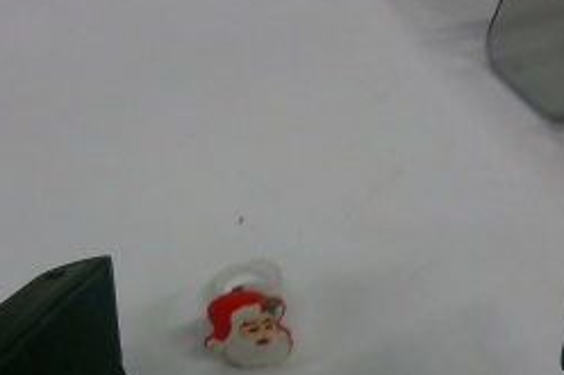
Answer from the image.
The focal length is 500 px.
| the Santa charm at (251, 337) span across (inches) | 0.8 |
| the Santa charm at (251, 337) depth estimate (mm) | 131 |
